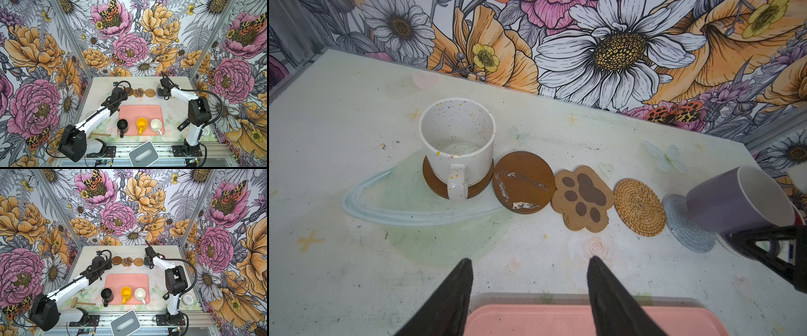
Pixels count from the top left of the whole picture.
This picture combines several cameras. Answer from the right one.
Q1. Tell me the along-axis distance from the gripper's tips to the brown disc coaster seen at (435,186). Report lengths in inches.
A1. 7.0in.

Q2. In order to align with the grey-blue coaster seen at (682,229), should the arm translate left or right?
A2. Right.

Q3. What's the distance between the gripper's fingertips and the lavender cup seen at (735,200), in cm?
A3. 34.7cm.

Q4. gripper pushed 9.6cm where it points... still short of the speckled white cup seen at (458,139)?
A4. Yes.

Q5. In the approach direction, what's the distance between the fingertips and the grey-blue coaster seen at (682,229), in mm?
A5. 199mm.

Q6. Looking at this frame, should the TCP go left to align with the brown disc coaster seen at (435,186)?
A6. Yes.

